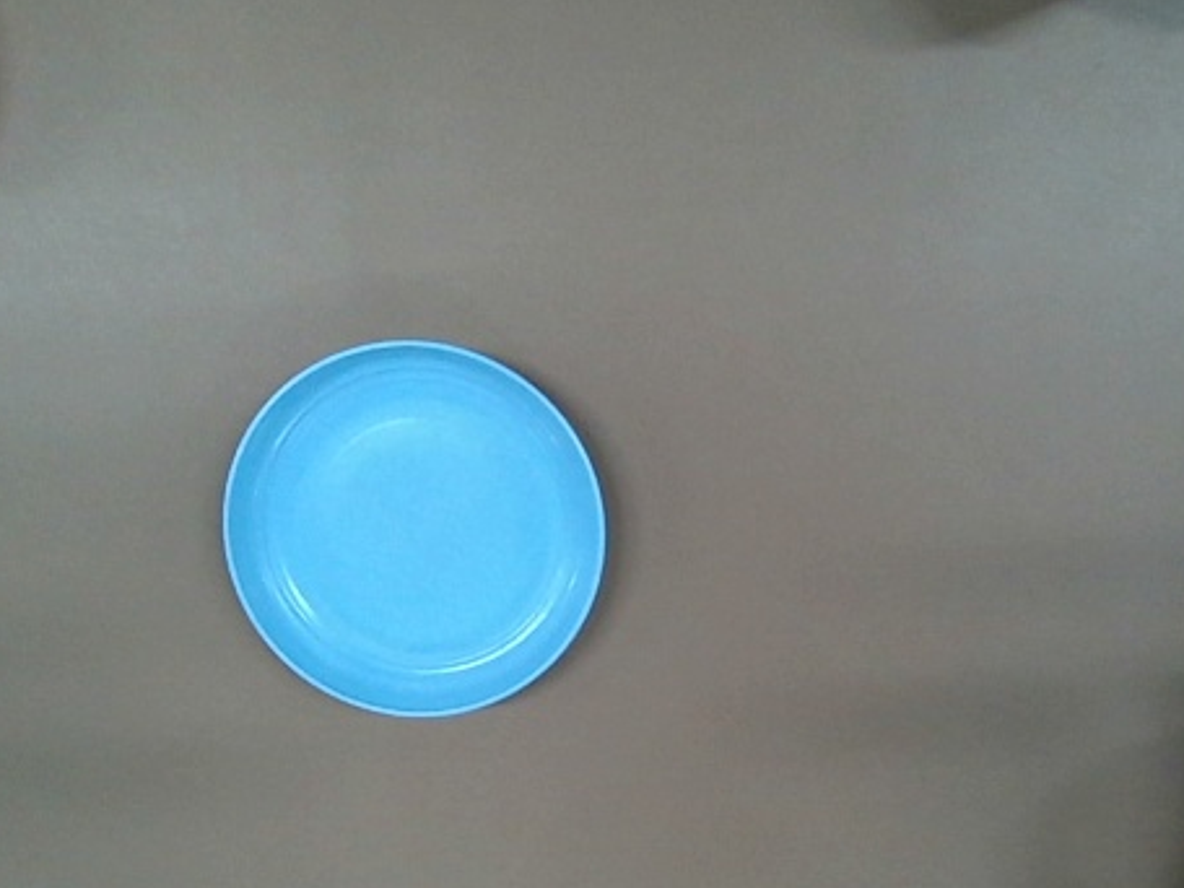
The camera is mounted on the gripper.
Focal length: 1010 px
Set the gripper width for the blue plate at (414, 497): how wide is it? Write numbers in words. eight inches
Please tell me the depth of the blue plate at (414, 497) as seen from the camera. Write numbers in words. twenty-one inches
